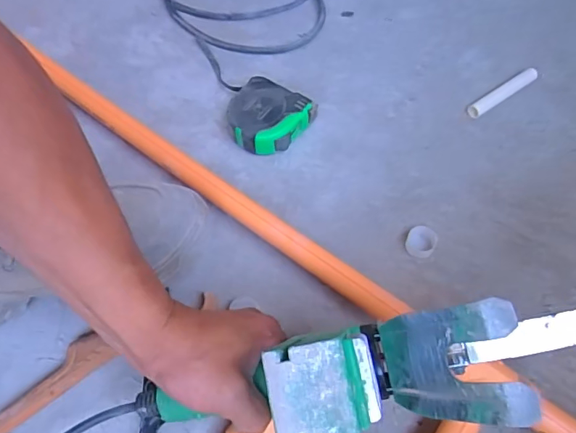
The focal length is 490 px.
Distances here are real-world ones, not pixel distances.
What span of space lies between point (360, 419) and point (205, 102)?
1.412ft

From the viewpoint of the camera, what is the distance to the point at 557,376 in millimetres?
421

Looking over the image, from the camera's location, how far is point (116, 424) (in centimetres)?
42.1

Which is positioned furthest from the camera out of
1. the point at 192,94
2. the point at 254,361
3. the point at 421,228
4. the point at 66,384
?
the point at 192,94

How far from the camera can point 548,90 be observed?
56.3cm

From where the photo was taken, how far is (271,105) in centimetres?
52.7

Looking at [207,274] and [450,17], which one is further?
[450,17]

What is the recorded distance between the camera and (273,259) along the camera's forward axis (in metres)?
0.483

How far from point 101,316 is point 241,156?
0.275 meters

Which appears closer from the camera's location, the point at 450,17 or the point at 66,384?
the point at 66,384

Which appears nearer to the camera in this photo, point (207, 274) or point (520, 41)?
point (207, 274)

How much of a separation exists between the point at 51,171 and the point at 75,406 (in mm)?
254

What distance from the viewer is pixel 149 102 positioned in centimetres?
58.1

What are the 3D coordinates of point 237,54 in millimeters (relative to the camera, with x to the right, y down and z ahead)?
(-63, -203, 611)

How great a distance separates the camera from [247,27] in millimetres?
633

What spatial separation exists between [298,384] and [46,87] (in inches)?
8.41

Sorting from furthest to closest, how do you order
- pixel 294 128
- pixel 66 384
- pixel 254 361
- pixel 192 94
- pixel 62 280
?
1. pixel 192 94
2. pixel 294 128
3. pixel 66 384
4. pixel 254 361
5. pixel 62 280

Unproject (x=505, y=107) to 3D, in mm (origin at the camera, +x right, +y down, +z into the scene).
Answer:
(245, -123, 549)

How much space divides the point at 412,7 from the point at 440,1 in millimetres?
38

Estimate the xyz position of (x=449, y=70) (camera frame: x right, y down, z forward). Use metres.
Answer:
(0.194, -0.174, 0.583)

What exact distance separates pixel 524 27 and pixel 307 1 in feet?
0.908

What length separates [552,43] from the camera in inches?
23.26

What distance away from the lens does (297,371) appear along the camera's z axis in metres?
0.257
